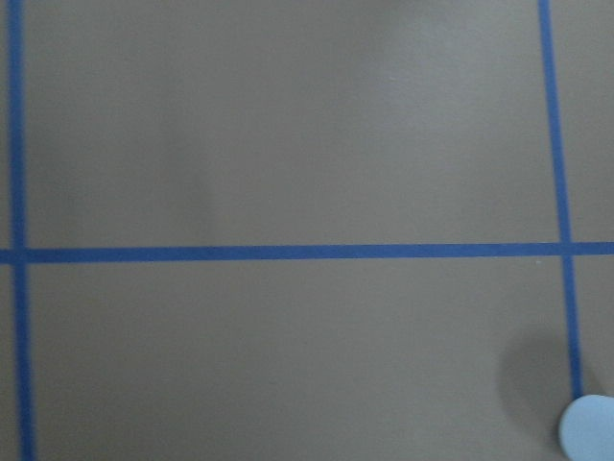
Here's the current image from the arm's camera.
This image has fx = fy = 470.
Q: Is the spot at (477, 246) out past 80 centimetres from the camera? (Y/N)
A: N
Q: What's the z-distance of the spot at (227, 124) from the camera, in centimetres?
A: 33.8
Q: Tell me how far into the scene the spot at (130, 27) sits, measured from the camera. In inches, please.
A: 13.1
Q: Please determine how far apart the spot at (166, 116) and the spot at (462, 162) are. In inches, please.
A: 8.7
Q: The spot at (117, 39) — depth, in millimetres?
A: 332
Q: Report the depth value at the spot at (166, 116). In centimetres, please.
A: 33.3
